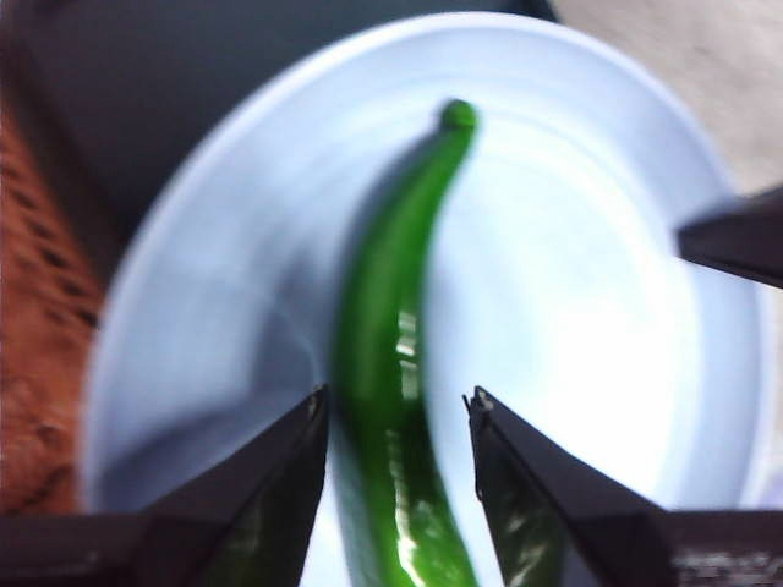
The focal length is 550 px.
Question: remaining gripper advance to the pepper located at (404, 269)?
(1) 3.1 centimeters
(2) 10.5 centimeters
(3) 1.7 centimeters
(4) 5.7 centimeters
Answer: 3

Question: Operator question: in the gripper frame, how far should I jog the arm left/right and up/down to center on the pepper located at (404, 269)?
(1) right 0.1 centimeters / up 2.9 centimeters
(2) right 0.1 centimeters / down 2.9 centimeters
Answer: 1

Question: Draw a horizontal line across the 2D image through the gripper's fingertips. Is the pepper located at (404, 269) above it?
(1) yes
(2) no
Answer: 1

